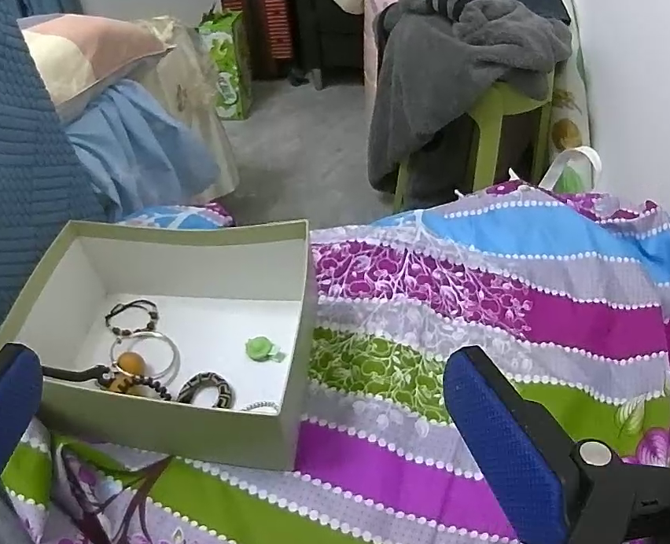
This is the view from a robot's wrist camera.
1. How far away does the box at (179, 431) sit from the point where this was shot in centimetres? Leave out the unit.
32.6
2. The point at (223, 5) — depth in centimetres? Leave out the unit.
154.1
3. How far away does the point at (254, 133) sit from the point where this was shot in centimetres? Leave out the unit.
152.8
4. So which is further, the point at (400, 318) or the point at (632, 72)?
point at (632, 72)
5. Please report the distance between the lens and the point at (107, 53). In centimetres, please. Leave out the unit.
55.0
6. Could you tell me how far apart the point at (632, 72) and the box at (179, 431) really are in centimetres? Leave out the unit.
86.3
